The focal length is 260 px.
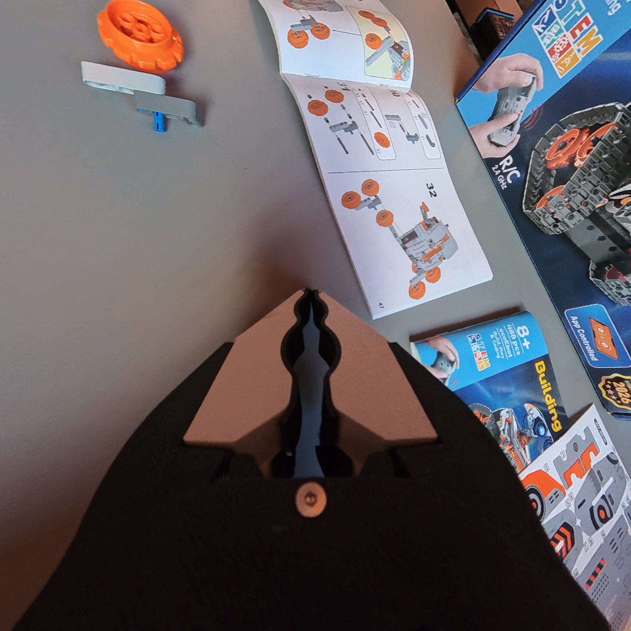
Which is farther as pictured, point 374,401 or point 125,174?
point 125,174

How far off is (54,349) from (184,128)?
134mm

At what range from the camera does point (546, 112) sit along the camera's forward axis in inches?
7.99

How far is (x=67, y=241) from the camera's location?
11.9 cm

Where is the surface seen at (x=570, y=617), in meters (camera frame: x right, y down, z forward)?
(0.039, 0.046, 0.040)

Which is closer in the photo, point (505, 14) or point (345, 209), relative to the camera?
point (345, 209)

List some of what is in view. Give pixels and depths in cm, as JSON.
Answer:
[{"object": "blue kit box", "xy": [563, 143], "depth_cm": 20.0}, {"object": "small blue booklet", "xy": [495, 379], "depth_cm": 18.5}, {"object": "open instruction booklet", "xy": [382, 164], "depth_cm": 19.9}, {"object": "blue pin", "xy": [159, 122], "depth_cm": 14.1}, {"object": "sticker sheet", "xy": [587, 505], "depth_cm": 18.9}, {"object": "grey beam assembly", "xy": [139, 96], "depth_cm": 13.6}]

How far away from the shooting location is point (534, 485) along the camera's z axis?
0.18m

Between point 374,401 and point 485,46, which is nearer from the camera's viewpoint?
point 374,401

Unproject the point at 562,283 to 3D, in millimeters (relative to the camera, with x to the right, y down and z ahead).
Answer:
(210, -28, 225)

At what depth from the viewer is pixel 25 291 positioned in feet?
0.36

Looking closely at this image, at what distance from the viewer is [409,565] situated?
0.04m

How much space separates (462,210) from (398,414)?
0.707ft

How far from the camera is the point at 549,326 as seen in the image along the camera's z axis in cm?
22.7

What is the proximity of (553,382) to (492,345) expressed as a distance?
2.69 inches

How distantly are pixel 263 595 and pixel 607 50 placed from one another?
12.46 inches

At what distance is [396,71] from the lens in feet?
0.74

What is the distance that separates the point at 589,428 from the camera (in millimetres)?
212
